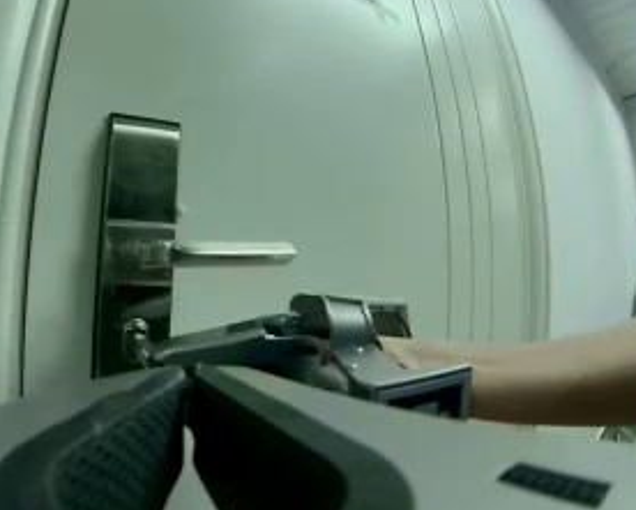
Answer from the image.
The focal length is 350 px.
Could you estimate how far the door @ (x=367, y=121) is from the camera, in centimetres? It's about 45.6 centimetres away.
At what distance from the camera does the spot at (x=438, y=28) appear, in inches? About 24.2 inches.
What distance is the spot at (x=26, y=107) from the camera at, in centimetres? About 20.1 centimetres from the camera.
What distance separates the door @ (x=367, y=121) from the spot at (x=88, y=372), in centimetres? Estimated: 43.2 centimetres.
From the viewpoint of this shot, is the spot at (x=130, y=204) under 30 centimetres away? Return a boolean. true
